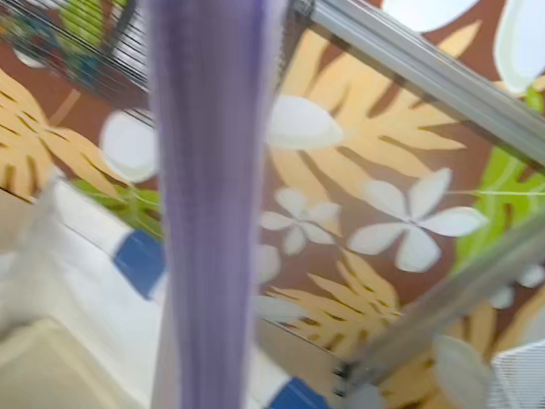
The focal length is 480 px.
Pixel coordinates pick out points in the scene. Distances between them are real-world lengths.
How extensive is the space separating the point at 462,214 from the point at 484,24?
0.688ft

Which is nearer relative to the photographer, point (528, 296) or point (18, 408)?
point (18, 408)

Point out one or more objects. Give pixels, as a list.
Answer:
- translucent purple pencil pouch (209, 132)

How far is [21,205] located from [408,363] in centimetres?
54.5

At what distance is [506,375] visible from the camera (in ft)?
1.306

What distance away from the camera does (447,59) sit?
1.486ft

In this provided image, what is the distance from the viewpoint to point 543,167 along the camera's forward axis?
0.555 m

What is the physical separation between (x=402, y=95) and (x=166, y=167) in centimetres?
47.7

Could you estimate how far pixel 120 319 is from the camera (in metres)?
0.352

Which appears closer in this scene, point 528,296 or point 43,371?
point 43,371

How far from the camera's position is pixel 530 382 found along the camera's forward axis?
40.4cm

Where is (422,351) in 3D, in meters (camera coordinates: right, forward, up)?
(0.187, 0.693, -0.176)

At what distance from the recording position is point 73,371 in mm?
364

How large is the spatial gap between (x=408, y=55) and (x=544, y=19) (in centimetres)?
11.8

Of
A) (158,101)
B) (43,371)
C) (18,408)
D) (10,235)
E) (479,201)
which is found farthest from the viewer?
(479,201)

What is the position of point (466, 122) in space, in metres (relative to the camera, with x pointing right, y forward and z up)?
(0.186, 0.521, 0.079)

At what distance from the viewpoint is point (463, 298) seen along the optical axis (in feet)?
2.107

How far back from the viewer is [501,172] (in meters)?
0.559
